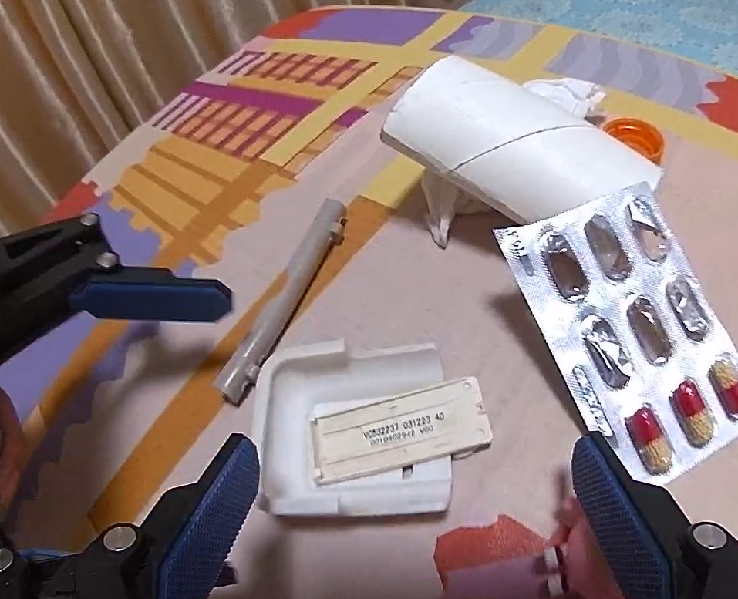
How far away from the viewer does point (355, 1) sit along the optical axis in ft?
5.067

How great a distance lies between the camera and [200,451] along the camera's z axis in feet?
0.560

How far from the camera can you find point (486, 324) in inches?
6.50

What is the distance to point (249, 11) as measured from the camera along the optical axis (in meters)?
1.291

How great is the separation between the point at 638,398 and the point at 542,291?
0.045m

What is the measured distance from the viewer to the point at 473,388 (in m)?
0.149

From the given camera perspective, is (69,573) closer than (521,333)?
Yes

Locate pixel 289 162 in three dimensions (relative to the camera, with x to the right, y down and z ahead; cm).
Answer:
(-4.7, -7.9, 26.3)

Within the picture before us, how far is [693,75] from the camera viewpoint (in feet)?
0.705

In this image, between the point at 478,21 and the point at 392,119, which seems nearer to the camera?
the point at 392,119

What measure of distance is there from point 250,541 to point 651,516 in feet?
0.415

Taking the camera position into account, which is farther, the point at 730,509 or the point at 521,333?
the point at 521,333

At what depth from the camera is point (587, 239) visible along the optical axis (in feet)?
0.456

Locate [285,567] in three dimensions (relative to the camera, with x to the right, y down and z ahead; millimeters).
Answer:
(-29, 86, 135)

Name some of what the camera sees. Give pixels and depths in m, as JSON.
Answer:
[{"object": "white paper tube", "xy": [503, 141], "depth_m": 0.155}, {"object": "blister pack", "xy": [635, 352], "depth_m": 0.128}, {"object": "grey bar", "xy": [286, 297], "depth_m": 0.189}, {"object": "white plastic tray", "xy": [291, 435], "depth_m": 0.157}]

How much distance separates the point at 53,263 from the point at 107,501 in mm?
102

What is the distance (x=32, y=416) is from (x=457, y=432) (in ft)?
0.775

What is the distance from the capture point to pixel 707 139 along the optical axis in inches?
7.25
